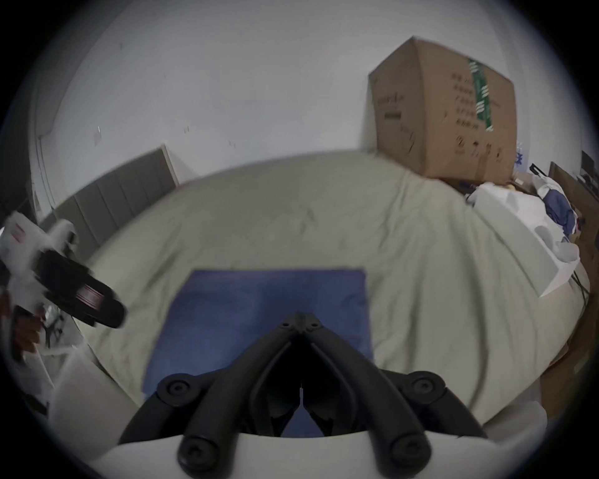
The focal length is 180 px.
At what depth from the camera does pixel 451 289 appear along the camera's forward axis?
0.521 feet

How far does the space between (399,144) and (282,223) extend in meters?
0.649

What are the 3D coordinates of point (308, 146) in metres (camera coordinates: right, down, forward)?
(0.057, -0.583, 1.010)

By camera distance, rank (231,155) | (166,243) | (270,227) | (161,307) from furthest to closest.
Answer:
(231,155) > (166,243) > (270,227) > (161,307)

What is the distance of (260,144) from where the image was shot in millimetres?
1025

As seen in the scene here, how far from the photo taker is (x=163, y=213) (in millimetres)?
611

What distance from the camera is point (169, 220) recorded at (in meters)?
0.520

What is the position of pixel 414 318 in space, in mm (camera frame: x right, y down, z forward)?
(120, 82, 148)

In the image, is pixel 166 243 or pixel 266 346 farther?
pixel 166 243

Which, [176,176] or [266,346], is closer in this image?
[266,346]

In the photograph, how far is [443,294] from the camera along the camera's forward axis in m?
0.158

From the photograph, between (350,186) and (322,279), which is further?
(350,186)

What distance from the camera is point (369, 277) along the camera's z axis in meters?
0.206

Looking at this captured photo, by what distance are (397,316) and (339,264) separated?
0.102 meters

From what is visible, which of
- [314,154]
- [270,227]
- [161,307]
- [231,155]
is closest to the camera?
[161,307]

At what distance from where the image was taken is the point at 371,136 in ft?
3.021

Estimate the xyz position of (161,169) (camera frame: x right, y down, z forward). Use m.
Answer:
(-1.037, -0.528, 1.006)

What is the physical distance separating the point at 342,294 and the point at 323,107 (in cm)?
107.7

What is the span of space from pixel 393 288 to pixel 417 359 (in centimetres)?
8.8

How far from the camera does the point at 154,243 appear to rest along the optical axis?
0.397 metres

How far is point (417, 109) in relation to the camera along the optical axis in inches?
15.35

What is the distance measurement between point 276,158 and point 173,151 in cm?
86.0

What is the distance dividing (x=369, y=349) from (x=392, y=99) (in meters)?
0.878
